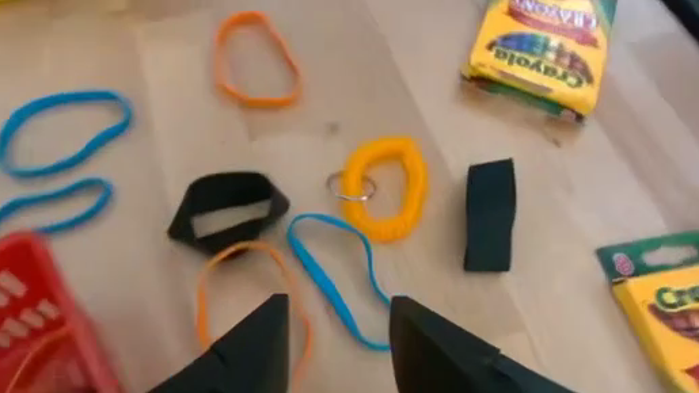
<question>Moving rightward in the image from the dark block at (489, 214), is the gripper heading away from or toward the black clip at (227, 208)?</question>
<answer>away from</answer>
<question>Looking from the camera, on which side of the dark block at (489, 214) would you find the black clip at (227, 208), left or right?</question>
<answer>left</answer>
